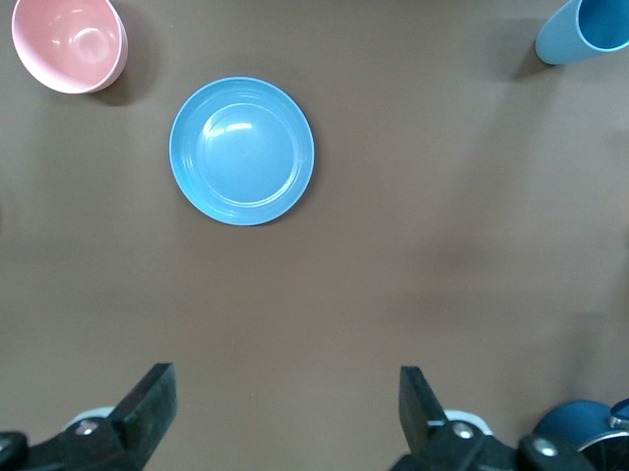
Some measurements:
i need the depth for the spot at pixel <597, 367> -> Its depth is about 58.8 cm.
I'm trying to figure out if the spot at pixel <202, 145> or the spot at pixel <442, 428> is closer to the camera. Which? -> Should be the spot at pixel <442, 428>.
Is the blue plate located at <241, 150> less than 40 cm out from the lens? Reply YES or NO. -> NO.
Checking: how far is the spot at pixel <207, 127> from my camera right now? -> Roughly 53.2 cm.
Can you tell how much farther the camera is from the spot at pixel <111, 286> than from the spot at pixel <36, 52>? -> 8.8 cm.
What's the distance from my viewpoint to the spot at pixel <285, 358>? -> Roughly 59.7 cm from the viewpoint.
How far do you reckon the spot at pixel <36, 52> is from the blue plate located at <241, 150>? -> 28.9 cm
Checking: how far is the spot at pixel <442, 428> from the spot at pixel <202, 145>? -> About 50.5 cm, straight-line.
